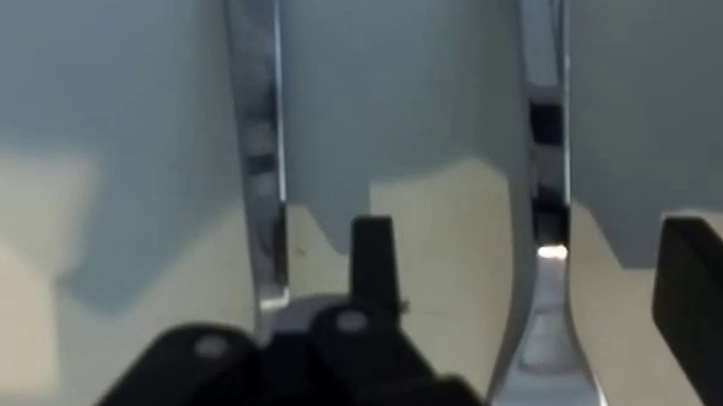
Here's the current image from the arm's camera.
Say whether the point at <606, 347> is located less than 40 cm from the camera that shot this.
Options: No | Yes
Yes
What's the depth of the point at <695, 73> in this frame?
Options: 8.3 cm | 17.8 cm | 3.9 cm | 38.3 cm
17.8 cm
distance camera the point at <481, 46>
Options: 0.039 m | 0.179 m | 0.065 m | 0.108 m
0.179 m
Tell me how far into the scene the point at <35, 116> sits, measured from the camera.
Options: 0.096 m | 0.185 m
0.185 m
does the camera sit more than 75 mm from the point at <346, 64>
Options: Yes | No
Yes
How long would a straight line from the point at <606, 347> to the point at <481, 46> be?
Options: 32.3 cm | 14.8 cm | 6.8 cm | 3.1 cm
6.8 cm
